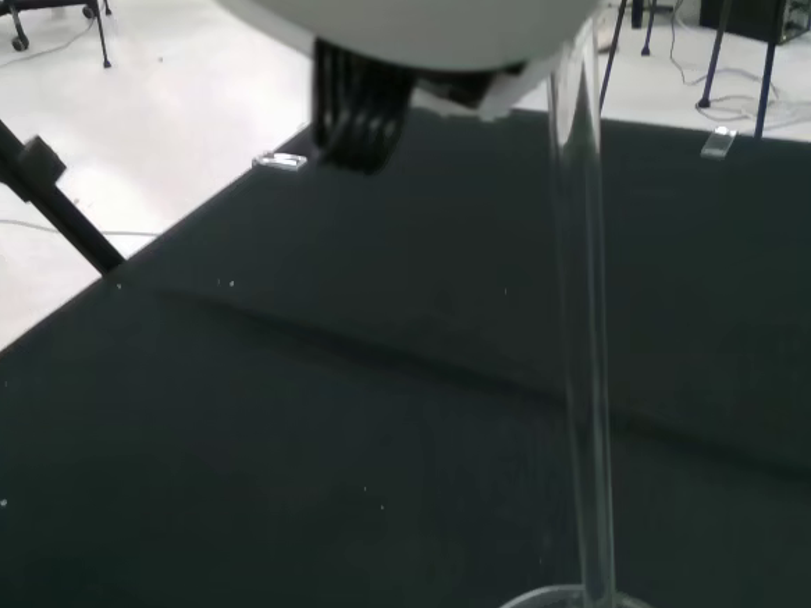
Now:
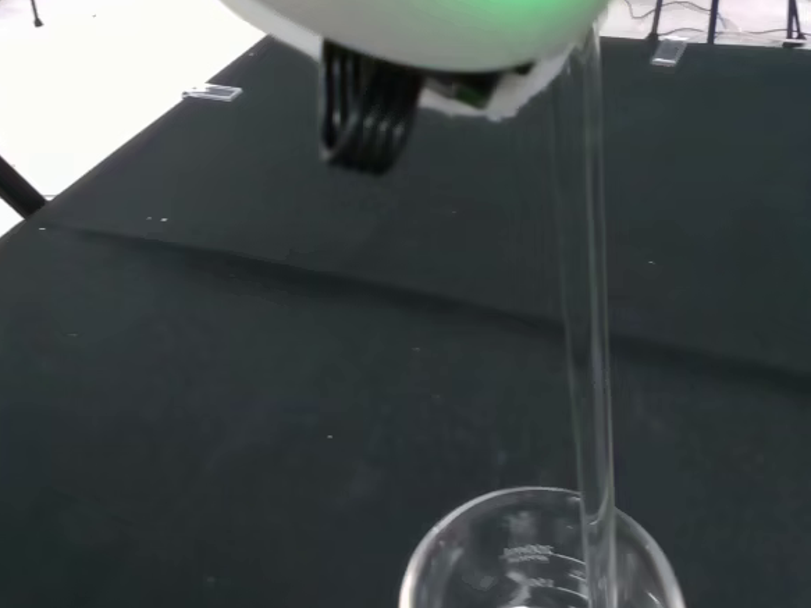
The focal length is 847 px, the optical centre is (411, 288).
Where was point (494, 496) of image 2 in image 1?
[542, 592]
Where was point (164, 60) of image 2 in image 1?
[225, 106]
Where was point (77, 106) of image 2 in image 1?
[139, 147]
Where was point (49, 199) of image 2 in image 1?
[126, 258]
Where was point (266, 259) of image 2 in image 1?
[327, 329]
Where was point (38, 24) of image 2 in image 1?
[107, 66]
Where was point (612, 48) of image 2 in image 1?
[665, 137]
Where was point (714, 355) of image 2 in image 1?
[755, 452]
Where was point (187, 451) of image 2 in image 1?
[248, 514]
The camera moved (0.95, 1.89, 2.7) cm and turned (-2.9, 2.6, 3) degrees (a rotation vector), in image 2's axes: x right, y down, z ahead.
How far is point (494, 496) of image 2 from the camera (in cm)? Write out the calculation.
In image 1: (542, 592)
Lens distortion: small
Without the rotation = (542, 592) rotated by (2.9, -2.6, -3) degrees = (515, 537)
Shift in y = 537 - 496 = 41 px
Pixels from centre = 537 - 288 = 249 px
Depth = (focal length * move down - pixels from centre * move ahead) / shift = (847 * 1.89 - 249 * 2.7) / 41 = (1600.83 - 672.3) / 41 = 928.53 / 41 = 22.6 cm
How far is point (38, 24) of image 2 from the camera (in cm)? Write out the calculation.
In image 1: (107, 66)
Lens distortion: small
Without the rotation = (107, 66) rotated by (2.9, -2.6, -3) degrees = (45, 33)
Shift in y = 33 - 24 = 9 px, too small to triangulate
Depth ~ 291.2 cm
